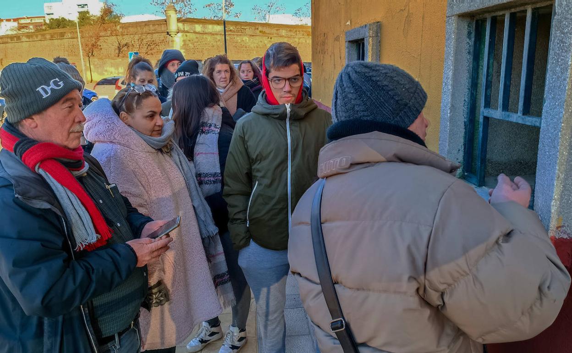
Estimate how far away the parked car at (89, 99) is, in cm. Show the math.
Edges: (83, 88), (83, 108)
True span ~ 28.8 cm
Span in the image = 108 - 88 = 20 px
Focal length ~ 400 px
Distance = focal length * true span / span in the image = 400 * 28.8 / 20 = 576.0 cm
